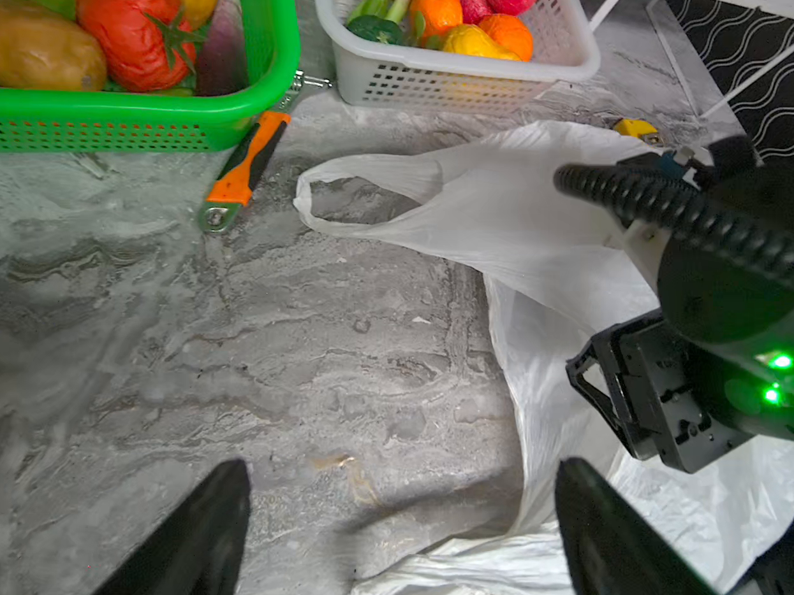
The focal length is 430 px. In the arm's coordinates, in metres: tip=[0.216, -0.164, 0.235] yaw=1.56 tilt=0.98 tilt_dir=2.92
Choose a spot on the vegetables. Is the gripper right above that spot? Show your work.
Vegetables: at (129, 30)
Spot straight below the gripper: (300, 483)
Offset right in the picture ~ -0.150 m
Offset up in the picture ~ 0.258 m
Picture right, in the arm's axes = (cos(yaw), sin(yaw)) = (cos(1.56), sin(1.56)) = (0.011, 1.000)
Picture up, in the arm's axes = (-sin(yaw), cos(yaw)) = (-1.000, 0.011)
Move = offset right * picture right + offset up * picture up = -0.150 * (0.011, 1.000) + 0.258 * (-1.000, 0.011) = (-0.260, -0.147) m
Goal = tip + move = (0.216, -0.164) + (-0.260, -0.147) = (-0.044, -0.311) m
Distance to move = sqrt((-0.260)**2 + (-0.147)**2) = 0.299 m
Lined up (within 0.02 m)? 0.299 >= 0.02, so no
